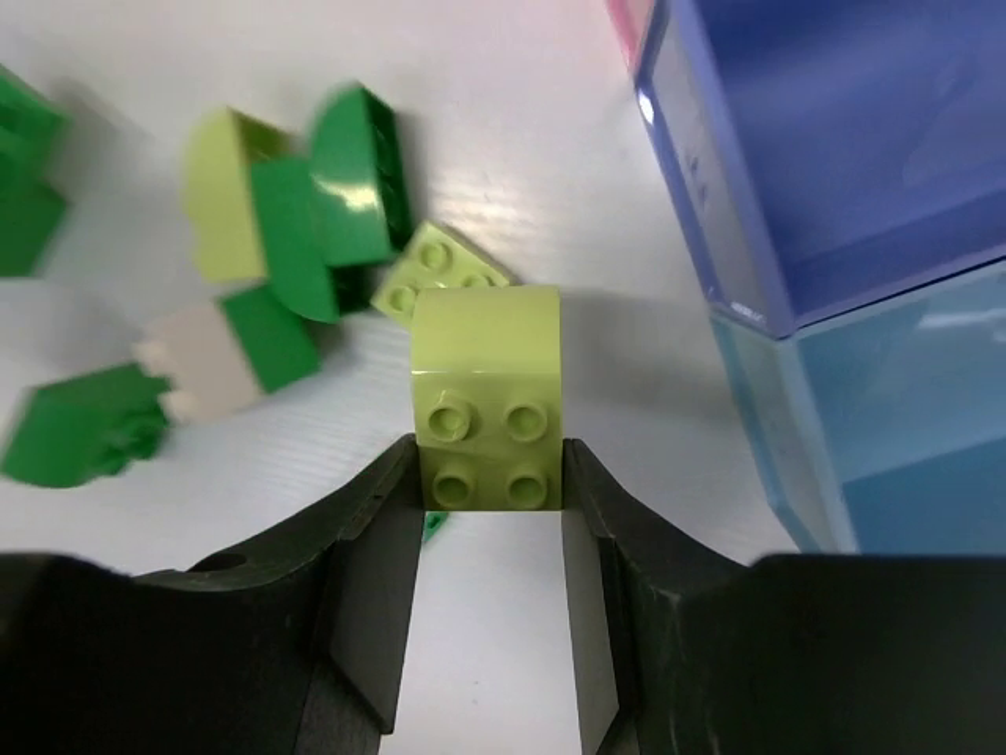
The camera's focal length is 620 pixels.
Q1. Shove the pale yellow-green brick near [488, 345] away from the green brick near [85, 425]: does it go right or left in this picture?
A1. right

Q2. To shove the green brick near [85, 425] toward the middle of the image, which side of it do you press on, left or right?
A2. left

